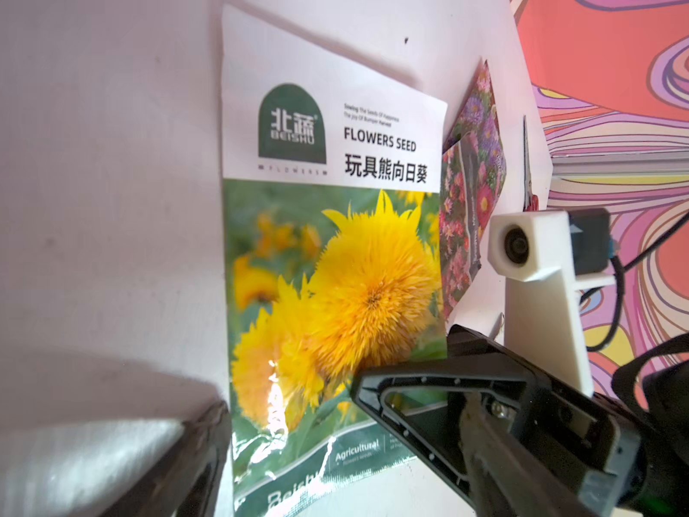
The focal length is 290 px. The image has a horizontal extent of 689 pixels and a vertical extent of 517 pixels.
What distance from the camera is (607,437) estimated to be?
0.129 meters

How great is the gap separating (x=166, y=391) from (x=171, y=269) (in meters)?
0.033

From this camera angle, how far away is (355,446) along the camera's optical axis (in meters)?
0.149

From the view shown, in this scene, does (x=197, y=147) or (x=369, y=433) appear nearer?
(x=197, y=147)

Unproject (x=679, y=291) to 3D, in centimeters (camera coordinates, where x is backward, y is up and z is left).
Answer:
(-51.7, -5.5, -59.1)

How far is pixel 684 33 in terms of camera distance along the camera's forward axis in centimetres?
30.9

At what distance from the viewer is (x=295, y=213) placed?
0.349 ft

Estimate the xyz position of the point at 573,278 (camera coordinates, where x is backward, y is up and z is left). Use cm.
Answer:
(-14.6, -0.9, -11.4)

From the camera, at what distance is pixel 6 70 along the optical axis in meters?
0.052

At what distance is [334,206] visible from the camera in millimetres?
119

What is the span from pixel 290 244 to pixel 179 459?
6.5 cm

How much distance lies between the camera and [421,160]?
15.3 cm

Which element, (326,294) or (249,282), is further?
(326,294)

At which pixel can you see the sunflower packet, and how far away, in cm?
(329, 269), 12.1 cm

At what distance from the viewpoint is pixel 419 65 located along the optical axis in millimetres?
156

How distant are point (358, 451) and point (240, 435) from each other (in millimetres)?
75
